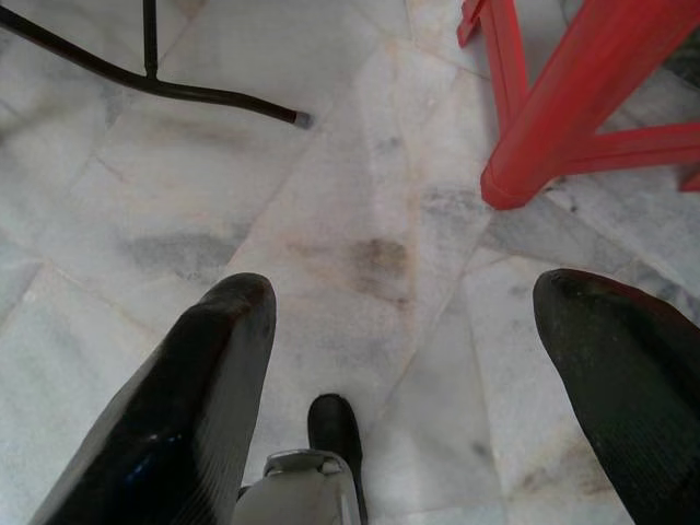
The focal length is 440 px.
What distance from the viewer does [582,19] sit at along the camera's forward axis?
15.90 inches

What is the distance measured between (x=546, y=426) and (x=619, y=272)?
255mm

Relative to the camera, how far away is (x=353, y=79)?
76.1cm

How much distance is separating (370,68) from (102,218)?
0.524 meters

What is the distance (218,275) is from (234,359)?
66.3cm

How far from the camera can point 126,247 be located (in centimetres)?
72.7

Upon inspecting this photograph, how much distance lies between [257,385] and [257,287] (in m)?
0.020

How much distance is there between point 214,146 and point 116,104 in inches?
8.47

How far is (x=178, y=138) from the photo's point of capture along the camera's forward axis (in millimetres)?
764

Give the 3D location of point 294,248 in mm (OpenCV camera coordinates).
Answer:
(-91, -14, 703)

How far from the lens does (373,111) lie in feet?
2.441

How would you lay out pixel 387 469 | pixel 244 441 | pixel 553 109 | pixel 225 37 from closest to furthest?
pixel 244 441
pixel 553 109
pixel 387 469
pixel 225 37

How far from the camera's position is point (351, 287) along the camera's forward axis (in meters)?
0.683

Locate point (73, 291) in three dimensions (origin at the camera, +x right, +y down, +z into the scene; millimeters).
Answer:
(-456, 55, 719)

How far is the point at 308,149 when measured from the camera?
737 mm

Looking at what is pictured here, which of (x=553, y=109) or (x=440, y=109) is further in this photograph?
(x=440, y=109)

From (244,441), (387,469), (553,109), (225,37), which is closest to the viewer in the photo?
(244,441)

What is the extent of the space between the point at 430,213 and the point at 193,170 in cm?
40.4

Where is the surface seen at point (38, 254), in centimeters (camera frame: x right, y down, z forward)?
(-52.9, -0.6, 73.9)

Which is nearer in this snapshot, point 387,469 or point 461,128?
point 387,469

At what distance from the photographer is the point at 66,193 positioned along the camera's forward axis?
76.1cm

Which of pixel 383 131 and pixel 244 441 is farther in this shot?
pixel 383 131

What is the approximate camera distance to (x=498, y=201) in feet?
2.209
